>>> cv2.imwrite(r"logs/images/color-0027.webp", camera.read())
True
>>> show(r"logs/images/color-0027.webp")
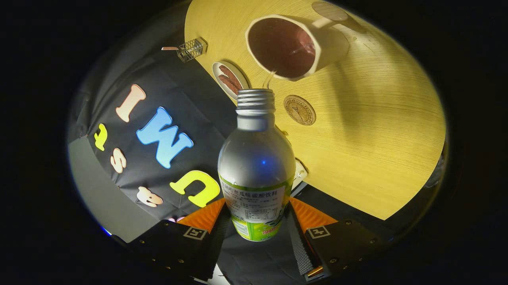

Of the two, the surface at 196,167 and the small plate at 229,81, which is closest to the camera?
the small plate at 229,81
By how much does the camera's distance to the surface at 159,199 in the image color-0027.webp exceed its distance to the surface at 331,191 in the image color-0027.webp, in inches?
7.4 inches
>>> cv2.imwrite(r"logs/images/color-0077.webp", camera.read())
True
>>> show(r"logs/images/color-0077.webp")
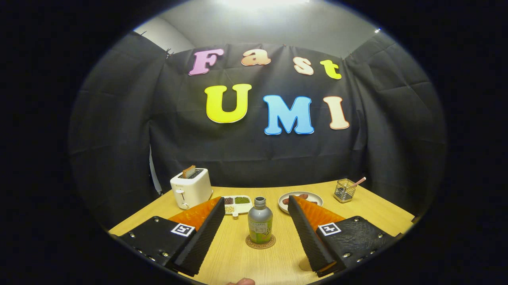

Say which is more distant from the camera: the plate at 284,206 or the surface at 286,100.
the surface at 286,100
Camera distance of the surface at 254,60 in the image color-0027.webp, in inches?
10.2 inches
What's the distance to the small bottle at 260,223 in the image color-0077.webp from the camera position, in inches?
8.5 inches
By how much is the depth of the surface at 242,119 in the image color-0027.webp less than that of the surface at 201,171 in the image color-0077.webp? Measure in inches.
19.1 inches
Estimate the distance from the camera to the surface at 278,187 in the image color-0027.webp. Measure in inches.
3.4 inches
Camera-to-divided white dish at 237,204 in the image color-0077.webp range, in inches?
20.0 inches
